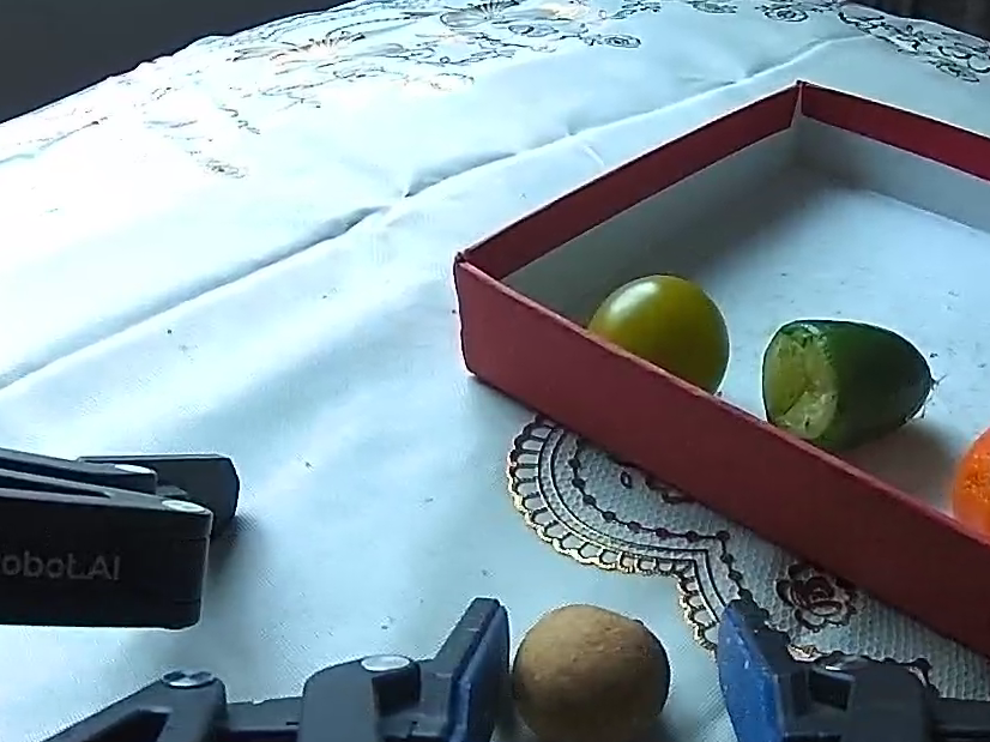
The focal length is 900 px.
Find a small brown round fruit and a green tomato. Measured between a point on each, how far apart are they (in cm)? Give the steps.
Small brown round fruit: pixel (592, 677), depth ≈ 14.2 cm
Green tomato: pixel (664, 330), depth ≈ 19.9 cm
Difference across the image ≈ 6.3 cm
Depth difference = 19.9 - 14.2 = 5.7 cm
Total distance = sqrt(difference across the image^2 + depth difference^2) = sqrt(6.3^2 + 5.7^2) = 8.5 cm
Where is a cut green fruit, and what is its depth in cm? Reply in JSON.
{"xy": [844, 384], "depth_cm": 19.4}
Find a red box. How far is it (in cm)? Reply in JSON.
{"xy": [742, 450], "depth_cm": 17.7}
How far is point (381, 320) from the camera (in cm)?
25.0
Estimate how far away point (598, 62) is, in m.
0.434
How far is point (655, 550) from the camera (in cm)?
19.0
